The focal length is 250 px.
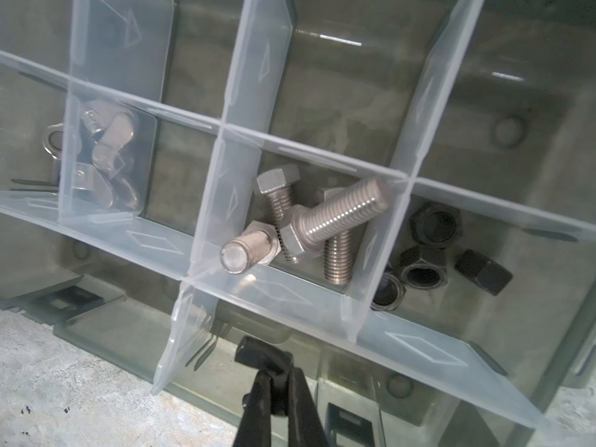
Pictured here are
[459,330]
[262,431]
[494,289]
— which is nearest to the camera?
[262,431]

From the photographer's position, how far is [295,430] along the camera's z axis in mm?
61

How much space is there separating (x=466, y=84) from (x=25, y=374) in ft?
1.287

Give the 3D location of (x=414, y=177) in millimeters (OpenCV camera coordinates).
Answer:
(40, -14, 90)

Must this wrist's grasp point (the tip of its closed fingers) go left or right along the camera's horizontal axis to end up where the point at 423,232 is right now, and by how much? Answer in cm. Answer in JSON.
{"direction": "right", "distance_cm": 7.1}

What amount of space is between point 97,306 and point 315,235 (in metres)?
0.155

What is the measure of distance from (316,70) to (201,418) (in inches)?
9.32

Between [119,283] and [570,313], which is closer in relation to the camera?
[570,313]

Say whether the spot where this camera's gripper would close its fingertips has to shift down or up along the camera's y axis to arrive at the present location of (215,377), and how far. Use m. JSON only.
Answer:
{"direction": "down", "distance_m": 0.028}

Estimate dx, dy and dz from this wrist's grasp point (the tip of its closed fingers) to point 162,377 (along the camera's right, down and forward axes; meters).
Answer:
(-0.058, 0.014, 0.023)

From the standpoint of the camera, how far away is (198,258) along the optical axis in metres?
0.106

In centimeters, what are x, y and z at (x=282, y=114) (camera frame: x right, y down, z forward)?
(-1.0, -5.9, 15.0)

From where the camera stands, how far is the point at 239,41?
9.5cm

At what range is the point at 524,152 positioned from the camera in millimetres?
135

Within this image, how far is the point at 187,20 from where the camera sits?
0.154 meters

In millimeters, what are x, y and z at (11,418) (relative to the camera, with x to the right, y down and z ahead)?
(-280, 177, 211)

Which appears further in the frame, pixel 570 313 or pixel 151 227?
pixel 151 227

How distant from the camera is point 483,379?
0.357 ft

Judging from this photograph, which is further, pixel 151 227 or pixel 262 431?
pixel 151 227

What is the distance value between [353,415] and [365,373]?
23 millimetres

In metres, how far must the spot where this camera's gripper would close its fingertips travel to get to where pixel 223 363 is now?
0.079

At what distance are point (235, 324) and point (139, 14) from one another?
173 millimetres

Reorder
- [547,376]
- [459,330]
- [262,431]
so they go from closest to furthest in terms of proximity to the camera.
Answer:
[262,431], [547,376], [459,330]

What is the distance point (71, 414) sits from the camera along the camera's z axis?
7.80 inches

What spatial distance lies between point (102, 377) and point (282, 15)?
270mm

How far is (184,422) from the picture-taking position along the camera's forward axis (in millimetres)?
181

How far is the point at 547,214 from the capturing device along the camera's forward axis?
0.285ft
